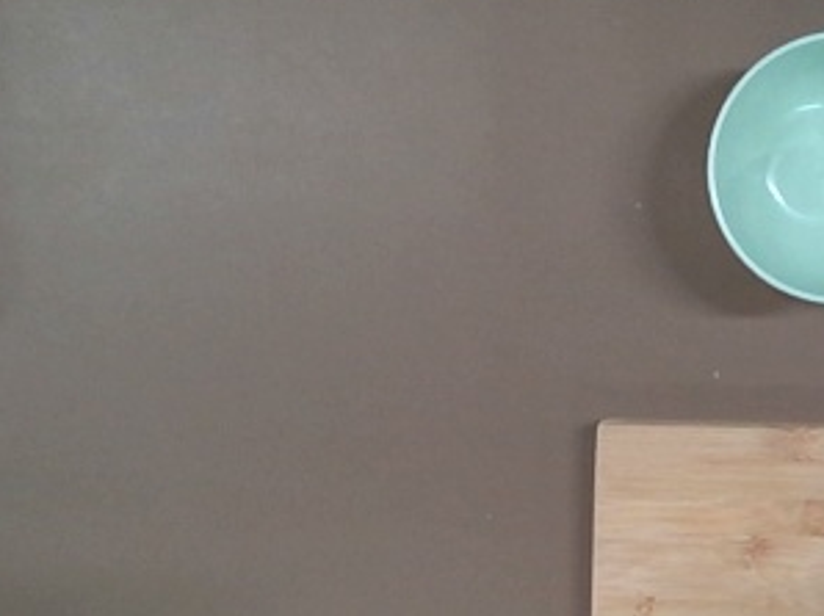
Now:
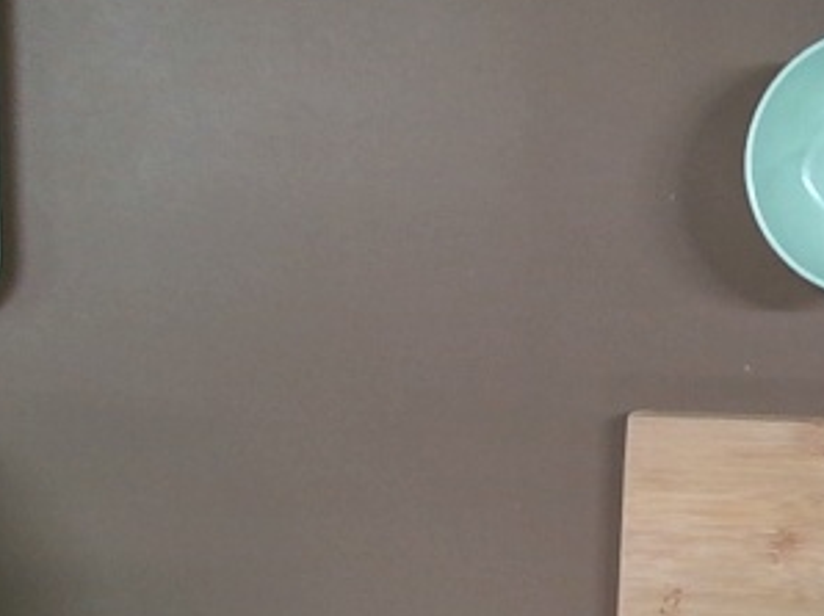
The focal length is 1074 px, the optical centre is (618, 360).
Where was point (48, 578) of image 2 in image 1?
[18, 597]
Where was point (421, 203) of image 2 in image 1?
[387, 214]
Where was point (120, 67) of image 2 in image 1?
[83, 83]
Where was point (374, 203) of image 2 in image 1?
[340, 215]
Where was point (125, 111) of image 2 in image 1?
[89, 127]
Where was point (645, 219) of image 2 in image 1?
[612, 227]
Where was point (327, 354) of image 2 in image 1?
[295, 368]
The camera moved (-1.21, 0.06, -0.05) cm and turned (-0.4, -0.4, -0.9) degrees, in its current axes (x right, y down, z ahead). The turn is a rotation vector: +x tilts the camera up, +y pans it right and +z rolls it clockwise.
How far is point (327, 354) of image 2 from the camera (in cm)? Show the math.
Match in image 1: (295, 368)
Lens distortion: small
With the camera's turn undone = (295, 368) rotated by (0.4, 0.4, 0.9) degrees = (303, 355)
Parallax in x = 303 − 327 = -24 px
Pixels from centre = 303 − 618 = -315 px
Depth = (focal length × move right − pixels from centre × move ahead) ÷ parallax = (1074 × (-1.21) − (-315) × (-0.05)) ÷ (-24) = (-1299.54 − 15.75) ÷ (-24) = -1315.29 ÷ (-24) = 54.8 cm
